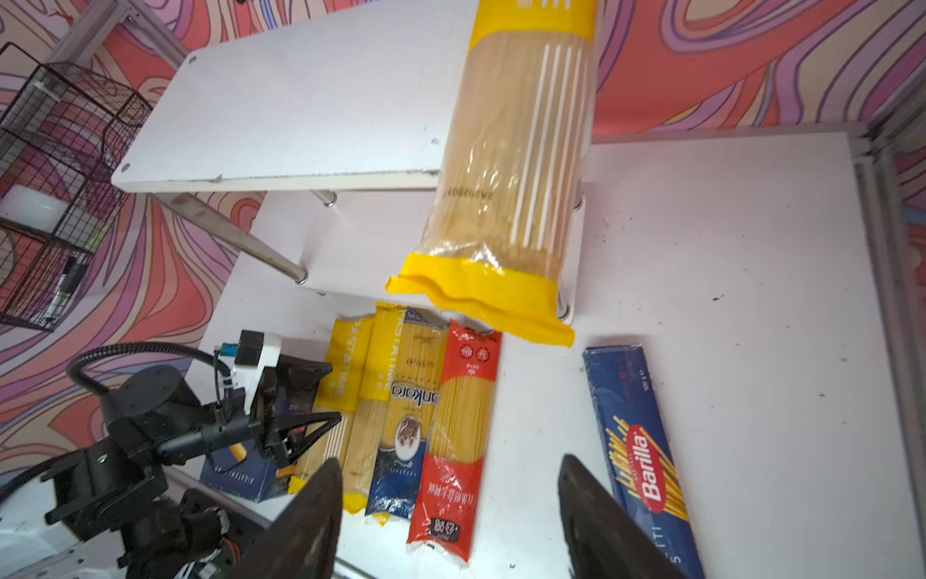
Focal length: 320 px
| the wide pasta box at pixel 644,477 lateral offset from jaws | 22.9 centimeters right |
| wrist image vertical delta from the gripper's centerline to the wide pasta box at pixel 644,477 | 25.5 centimeters down |
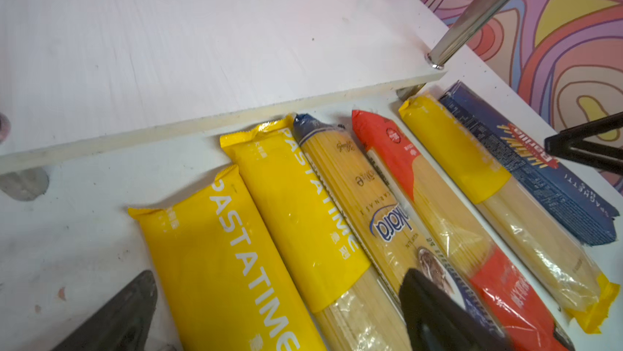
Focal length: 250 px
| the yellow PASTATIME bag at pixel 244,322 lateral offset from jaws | 2.1 centimeters left |
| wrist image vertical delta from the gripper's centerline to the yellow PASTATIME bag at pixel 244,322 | 8.0 centimeters down |
